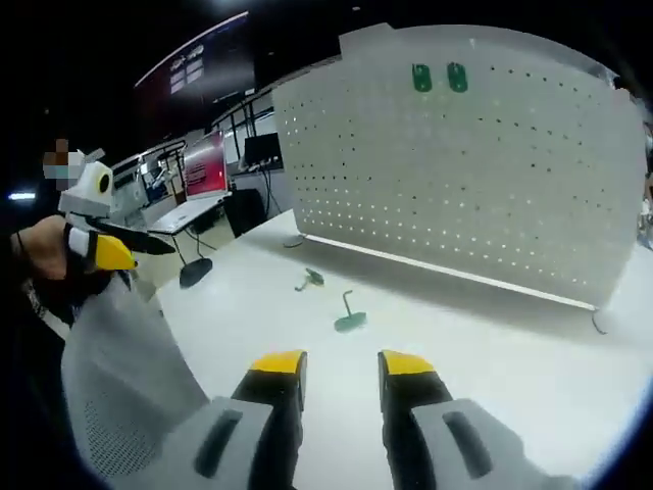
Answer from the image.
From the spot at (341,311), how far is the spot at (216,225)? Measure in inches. 141.9 inches.
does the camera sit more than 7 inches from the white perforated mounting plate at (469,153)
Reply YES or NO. YES.
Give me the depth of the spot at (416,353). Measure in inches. 8.9 inches.
